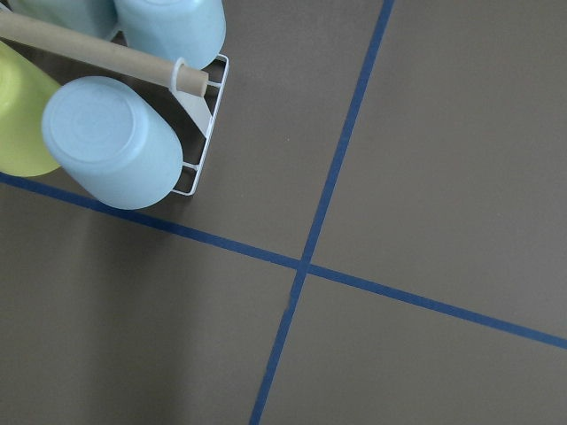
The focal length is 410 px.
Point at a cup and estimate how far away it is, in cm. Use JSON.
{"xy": [109, 139], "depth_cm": 22.5}
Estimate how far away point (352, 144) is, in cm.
39.8
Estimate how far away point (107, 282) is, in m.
0.384
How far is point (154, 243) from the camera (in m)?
0.386
